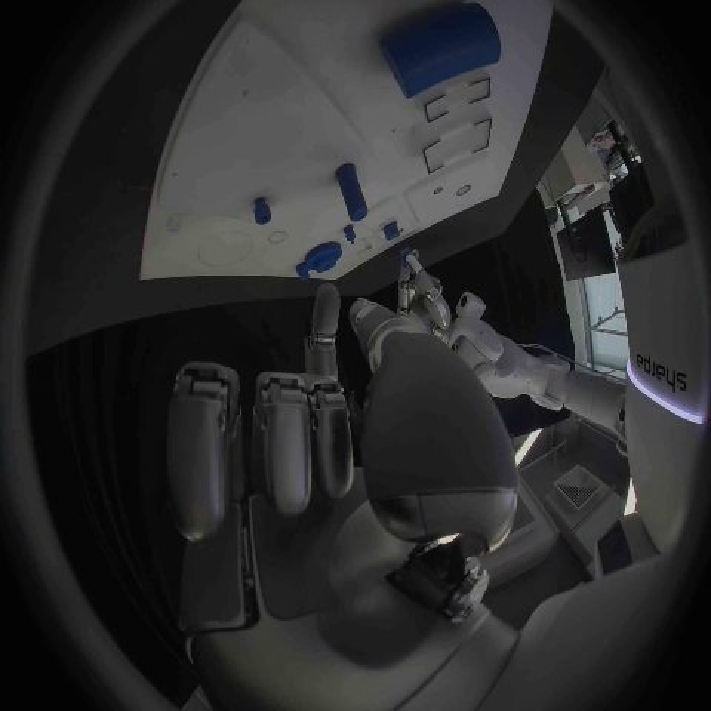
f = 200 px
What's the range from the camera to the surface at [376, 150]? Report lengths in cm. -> 13.4cm
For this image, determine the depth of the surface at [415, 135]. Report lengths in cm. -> 12.6cm
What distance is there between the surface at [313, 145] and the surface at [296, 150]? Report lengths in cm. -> 1.2cm
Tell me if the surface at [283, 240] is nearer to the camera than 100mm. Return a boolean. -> false
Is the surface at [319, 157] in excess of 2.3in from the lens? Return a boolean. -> true
